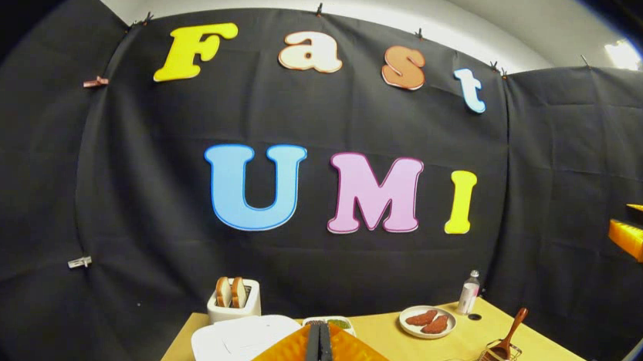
the point at (128, 109) z distance from camera: 0.67m
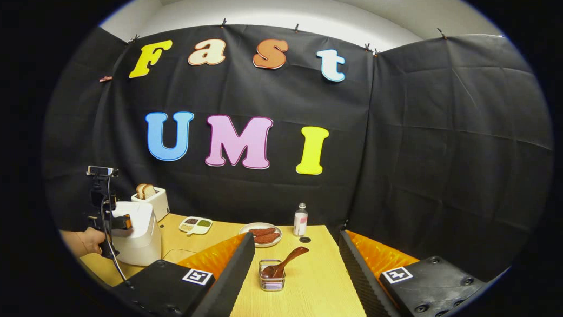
the point at (286, 252) z distance from camera: 0.60m
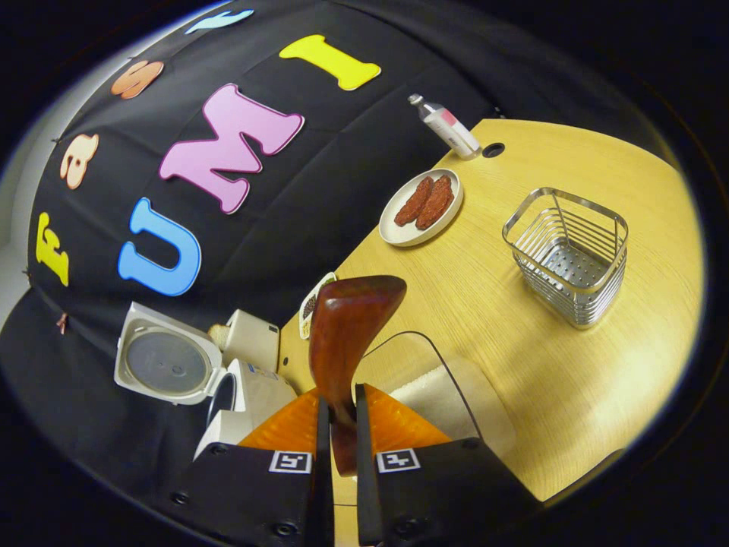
the point at (400, 314) z distance from camera: 0.38m
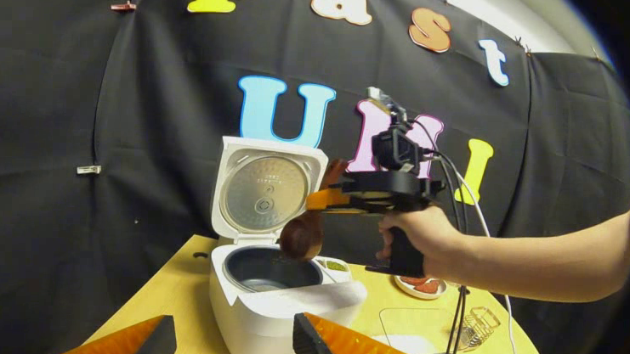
the point at (222, 265) z distance from camera: 0.48m
